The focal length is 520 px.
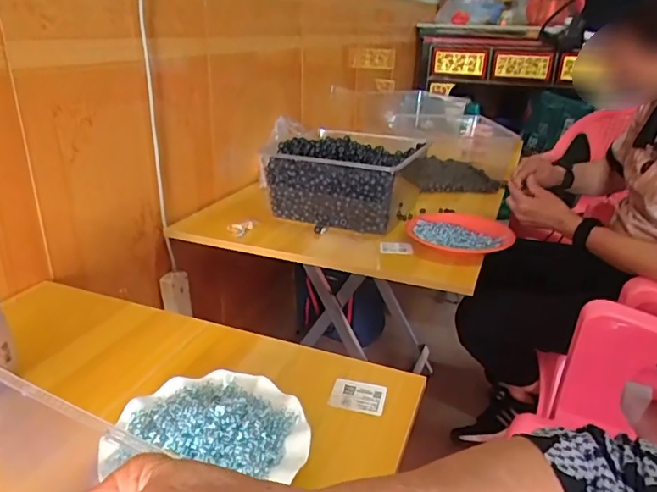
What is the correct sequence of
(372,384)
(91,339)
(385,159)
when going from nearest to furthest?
(372,384)
(91,339)
(385,159)

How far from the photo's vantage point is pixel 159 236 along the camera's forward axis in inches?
40.68

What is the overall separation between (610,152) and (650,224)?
0.294 m

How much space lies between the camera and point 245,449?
466 mm

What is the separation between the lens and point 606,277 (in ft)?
3.459

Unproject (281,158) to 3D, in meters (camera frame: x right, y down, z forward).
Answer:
(-0.094, -0.172, 1.019)

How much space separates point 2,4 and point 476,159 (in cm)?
151.9

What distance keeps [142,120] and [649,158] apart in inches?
36.19

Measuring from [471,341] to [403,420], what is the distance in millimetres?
535

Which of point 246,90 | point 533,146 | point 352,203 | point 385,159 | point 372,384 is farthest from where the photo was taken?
point 533,146

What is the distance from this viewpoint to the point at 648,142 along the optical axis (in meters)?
0.954

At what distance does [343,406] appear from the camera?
0.566m

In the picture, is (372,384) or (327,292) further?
(327,292)

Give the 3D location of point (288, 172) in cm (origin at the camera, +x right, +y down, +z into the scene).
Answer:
(-7.9, -14.6, 102.9)

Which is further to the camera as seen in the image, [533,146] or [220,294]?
[533,146]

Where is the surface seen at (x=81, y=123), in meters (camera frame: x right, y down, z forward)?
(-0.390, -0.194, 0.816)

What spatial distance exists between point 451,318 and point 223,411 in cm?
119.3

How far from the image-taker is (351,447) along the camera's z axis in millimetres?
552

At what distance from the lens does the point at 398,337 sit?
1.593 meters

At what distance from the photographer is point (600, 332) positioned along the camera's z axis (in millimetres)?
765

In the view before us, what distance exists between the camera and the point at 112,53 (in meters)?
0.837

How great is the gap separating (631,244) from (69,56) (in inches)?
37.66

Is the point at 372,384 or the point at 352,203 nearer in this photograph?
the point at 372,384
